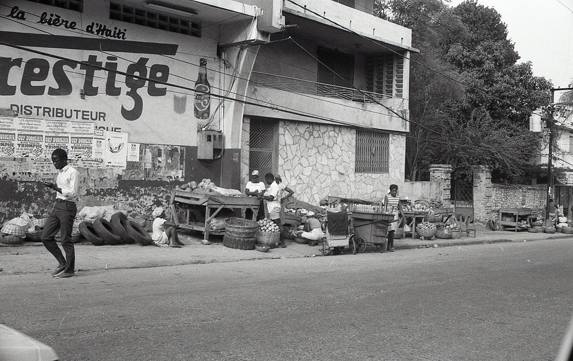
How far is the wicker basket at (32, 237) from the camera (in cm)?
1200.0
